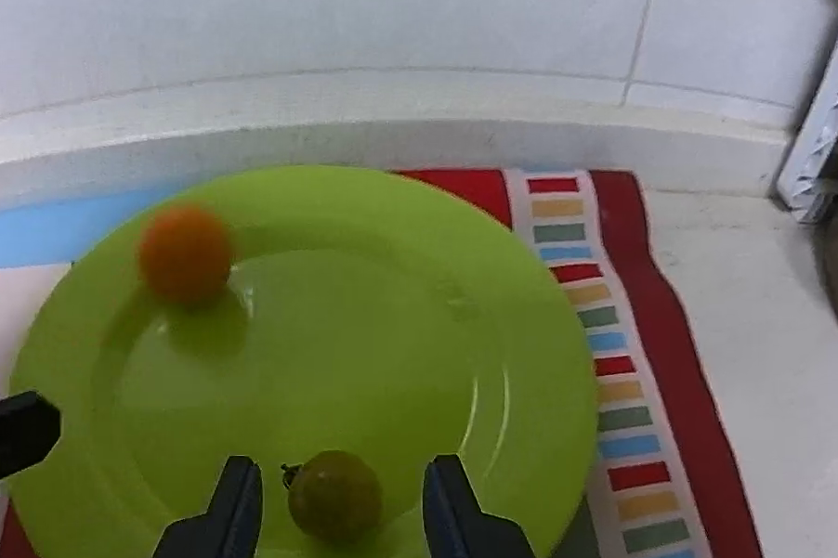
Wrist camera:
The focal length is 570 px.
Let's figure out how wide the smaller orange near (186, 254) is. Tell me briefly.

Roughly 3.9 cm.

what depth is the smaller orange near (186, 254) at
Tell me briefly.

It's roughly 22.2 cm from the lens.

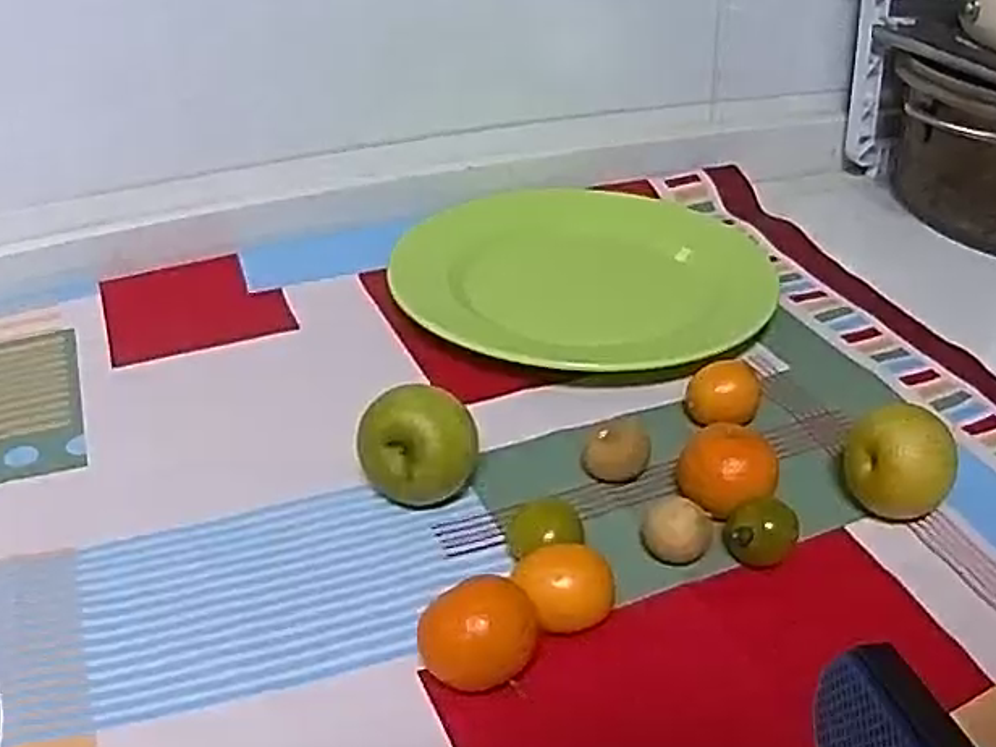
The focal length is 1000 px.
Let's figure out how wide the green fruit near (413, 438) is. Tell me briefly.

Roughly 4.9 cm.

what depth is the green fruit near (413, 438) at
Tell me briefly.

It's roughly 39.1 cm from the lens.

